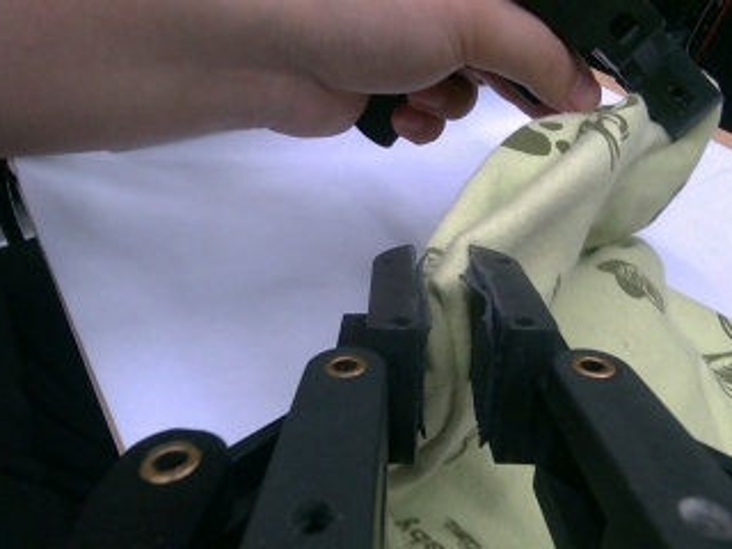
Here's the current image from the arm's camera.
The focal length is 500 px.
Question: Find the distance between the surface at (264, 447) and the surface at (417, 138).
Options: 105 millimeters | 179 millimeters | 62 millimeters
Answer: 179 millimeters

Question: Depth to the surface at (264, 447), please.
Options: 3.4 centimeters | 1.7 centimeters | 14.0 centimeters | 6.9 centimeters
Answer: 6.9 centimeters

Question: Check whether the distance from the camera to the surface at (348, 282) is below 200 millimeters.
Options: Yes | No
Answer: No

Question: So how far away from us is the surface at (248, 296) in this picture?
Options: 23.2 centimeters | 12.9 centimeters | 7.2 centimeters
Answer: 23.2 centimeters

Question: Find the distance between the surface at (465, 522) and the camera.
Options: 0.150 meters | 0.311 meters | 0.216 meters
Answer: 0.150 meters

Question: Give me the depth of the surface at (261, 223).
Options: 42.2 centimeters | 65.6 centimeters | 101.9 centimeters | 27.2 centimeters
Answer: 27.2 centimeters

